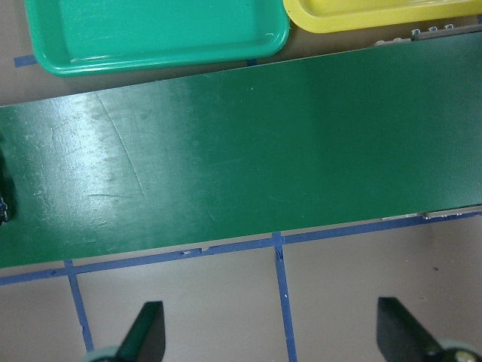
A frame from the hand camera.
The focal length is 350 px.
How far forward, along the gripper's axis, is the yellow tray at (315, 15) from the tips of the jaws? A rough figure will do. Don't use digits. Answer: One hundred ninety-seven millimetres.
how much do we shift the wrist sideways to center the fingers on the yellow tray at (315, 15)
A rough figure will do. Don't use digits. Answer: Fifty-seven millimetres to the right.
